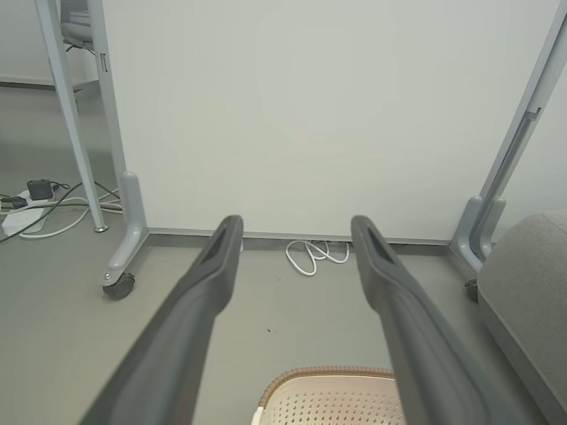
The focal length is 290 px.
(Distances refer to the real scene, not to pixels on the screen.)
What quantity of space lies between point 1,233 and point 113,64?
669 millimetres

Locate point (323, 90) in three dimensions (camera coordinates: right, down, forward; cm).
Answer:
(9.2, -27.9, 63.8)

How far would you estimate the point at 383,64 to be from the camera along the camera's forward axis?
1.991 ft

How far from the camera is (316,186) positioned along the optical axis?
2.510 ft

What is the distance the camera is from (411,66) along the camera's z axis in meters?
0.608

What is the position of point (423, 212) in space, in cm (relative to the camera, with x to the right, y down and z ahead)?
(41.3, 0.2, 81.2)

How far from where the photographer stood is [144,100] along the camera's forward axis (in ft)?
2.143

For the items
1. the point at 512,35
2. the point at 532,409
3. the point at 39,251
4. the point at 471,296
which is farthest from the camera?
the point at 39,251

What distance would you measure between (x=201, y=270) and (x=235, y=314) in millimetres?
645

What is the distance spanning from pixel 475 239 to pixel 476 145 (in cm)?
31.5

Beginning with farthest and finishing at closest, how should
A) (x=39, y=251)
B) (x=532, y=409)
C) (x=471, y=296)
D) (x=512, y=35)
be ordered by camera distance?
(x=39, y=251), (x=471, y=296), (x=512, y=35), (x=532, y=409)

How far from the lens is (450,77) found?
2.026ft

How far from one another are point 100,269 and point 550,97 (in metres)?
1.240

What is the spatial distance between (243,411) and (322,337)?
215 millimetres

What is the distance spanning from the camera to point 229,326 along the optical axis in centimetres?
65.6

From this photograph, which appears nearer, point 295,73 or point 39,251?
point 295,73

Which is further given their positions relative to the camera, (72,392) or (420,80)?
(420,80)

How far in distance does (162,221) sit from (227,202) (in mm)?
190

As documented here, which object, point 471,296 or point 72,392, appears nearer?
point 72,392

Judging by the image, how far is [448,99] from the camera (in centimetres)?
64.4

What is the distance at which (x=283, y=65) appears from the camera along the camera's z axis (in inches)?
24.11

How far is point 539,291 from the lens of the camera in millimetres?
468

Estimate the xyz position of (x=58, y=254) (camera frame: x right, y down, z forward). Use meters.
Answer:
(-0.623, 0.117, 0.828)
